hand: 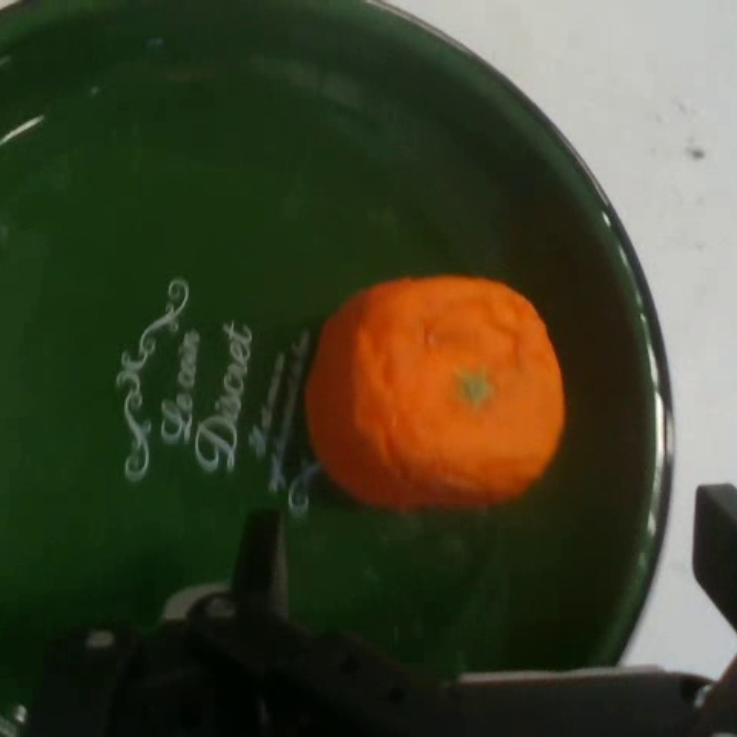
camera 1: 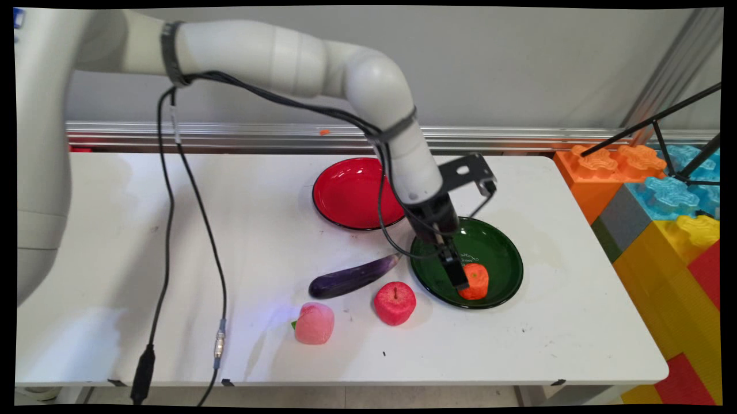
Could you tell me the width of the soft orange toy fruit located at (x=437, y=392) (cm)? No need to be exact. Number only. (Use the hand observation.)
6
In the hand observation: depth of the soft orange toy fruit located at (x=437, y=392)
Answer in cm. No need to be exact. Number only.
21
